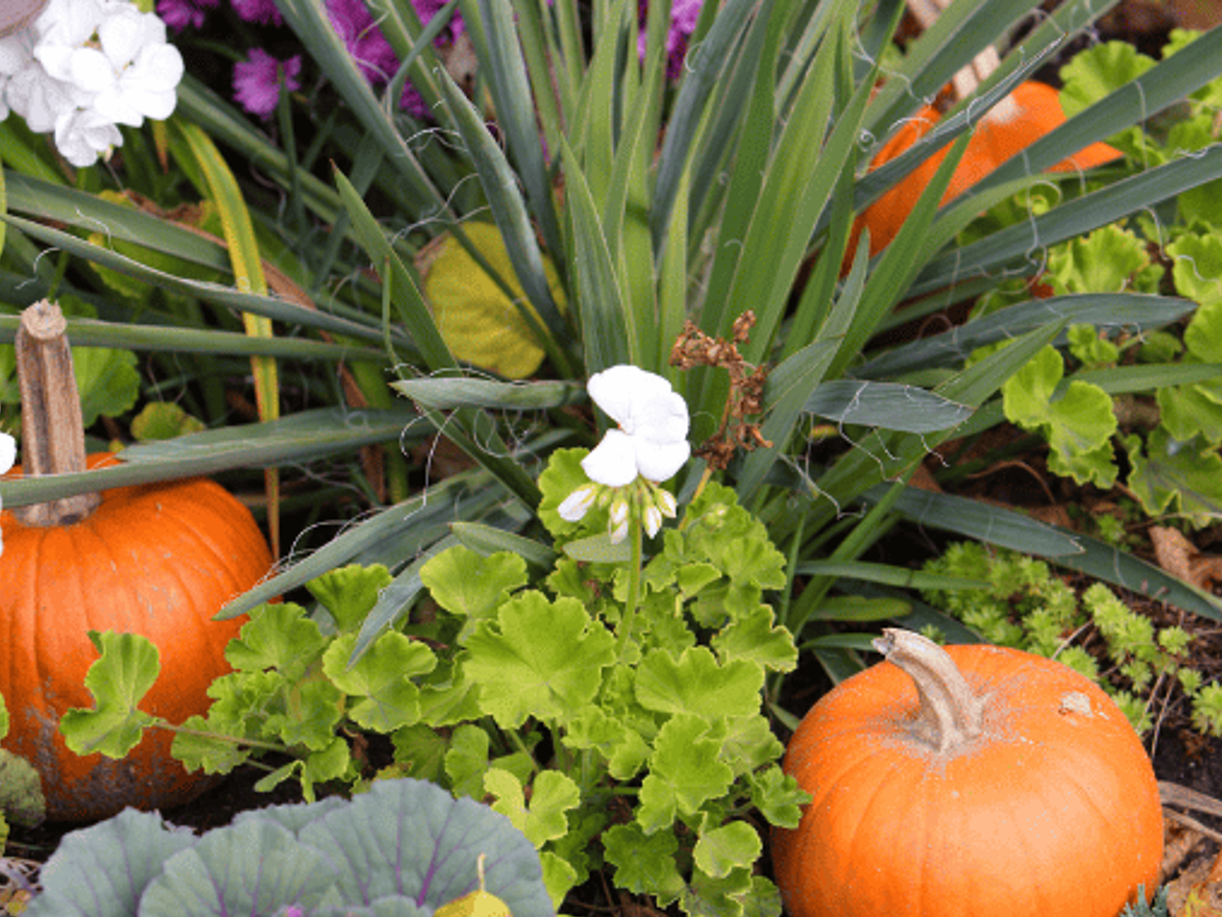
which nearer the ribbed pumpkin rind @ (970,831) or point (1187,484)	the ribbed pumpkin rind @ (970,831)
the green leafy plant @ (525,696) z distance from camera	112.3 cm
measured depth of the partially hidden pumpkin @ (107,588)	122.4 cm
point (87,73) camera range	120.6 cm
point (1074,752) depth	116.1 cm
